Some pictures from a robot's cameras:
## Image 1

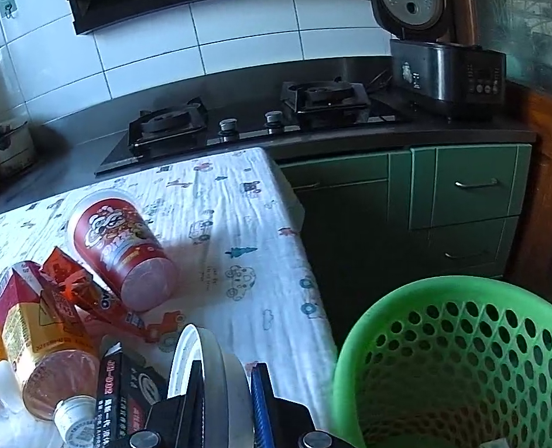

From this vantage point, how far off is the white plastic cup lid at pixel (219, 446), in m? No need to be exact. The camera is 0.10 m from the white plastic cup lid at pixel (219, 446).
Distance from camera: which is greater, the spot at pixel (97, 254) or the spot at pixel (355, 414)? I'd go with the spot at pixel (97, 254).
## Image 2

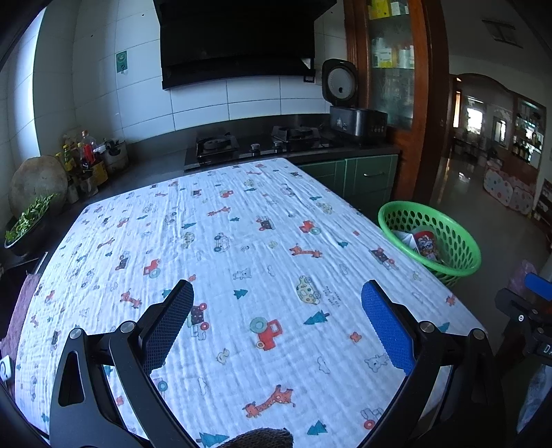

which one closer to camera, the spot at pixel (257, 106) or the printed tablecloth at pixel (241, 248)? That would be the printed tablecloth at pixel (241, 248).
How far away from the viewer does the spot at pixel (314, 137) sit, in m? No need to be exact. About 1.07 m from the camera.
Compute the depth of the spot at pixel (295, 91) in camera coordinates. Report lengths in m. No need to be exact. Maybe 1.18 m.
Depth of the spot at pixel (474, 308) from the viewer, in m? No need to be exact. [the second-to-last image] 0.31 m, roughly.
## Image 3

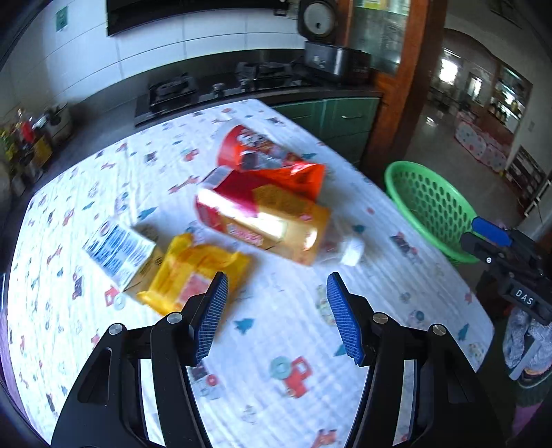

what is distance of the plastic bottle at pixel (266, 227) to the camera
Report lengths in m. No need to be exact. Approximately 0.20 m.
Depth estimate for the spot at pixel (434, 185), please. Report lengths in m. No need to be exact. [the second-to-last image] Around 1.13 m.
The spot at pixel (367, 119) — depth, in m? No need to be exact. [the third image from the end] Close to 0.84 m.
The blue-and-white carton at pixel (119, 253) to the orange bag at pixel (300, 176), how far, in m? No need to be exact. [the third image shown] They're about 0.22 m apart.
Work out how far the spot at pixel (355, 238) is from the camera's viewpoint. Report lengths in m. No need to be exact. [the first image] The camera is 0.85 m from the spot at pixel (355, 238).
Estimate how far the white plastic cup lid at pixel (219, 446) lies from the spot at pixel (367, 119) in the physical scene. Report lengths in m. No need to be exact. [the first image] I get 0.84 m.
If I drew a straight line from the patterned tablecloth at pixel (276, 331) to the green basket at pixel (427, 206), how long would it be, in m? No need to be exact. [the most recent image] Best guess: 0.50 m.
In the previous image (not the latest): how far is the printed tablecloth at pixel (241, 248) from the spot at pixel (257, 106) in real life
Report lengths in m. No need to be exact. Just about 1.11 m.
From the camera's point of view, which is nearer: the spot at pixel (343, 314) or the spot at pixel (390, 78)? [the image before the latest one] The spot at pixel (343, 314) is the nearer one.
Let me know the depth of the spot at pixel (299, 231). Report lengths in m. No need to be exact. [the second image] Somewhere near 0.39 m.
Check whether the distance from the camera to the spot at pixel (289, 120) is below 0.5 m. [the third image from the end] no
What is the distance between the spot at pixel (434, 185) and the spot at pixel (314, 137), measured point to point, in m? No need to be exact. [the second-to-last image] The distance is about 0.88 m.
